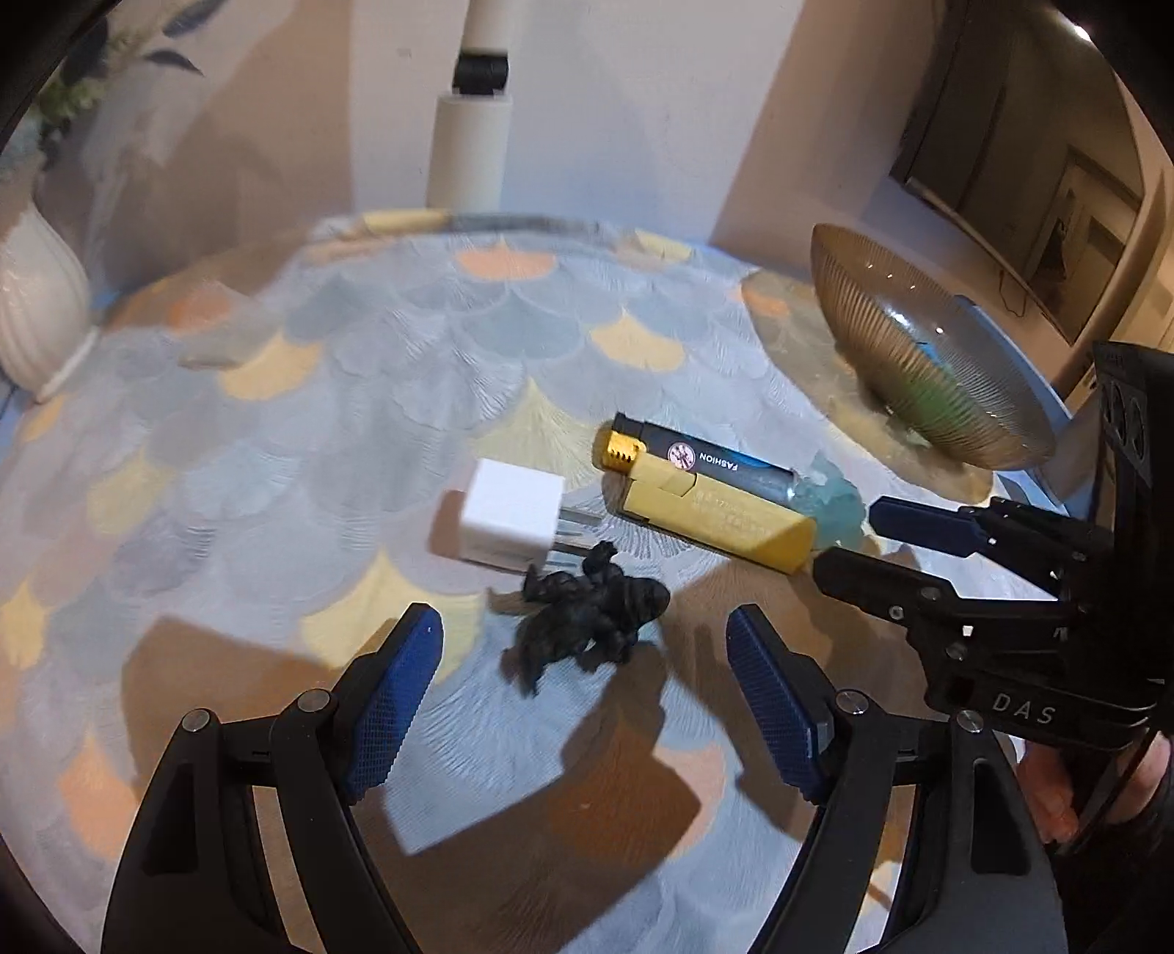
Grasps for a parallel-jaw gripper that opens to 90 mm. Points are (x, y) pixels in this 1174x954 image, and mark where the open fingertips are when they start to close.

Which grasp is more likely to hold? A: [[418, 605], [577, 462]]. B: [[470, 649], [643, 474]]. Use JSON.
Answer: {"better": "A", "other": "blocked"}

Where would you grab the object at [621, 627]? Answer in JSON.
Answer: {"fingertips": [[470, 475], [660, 649]]}

